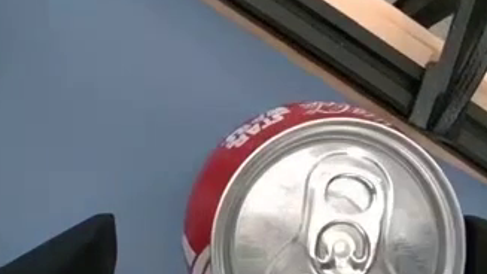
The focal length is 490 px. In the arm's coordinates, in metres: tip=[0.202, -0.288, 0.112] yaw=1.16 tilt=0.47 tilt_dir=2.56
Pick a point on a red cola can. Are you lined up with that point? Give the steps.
Red cola can: pixel (344, 182)
Where the gripper would land: (291, 239)
Offset right in the picture ≈ 0.004 m
Offset up in the picture ≈ 0.011 m
Picture right, in the arm's axes = (cos(yaw), sin(yaw)) = (cos(1.16), sin(1.16)) = (0.399, 0.917)
Picture up, in the arm's axes = (-sin(yaw), cos(yaw)) = (-0.917, 0.399)
Move = offset right × picture right + offset up × picture up = 0.004 × (0.399, 0.917) + 0.011 × (-0.917, 0.399) = (-0.008, 0.008) m
Goal = tip + move = (0.202, -0.288) + (-0.008, 0.008) = (0.194, -0.280) m
Distance to move = √((-0.008)² + 0.008²) = 0.011 m
Lined up (within 0.02 m)? 0.011 < 0.02, so yes
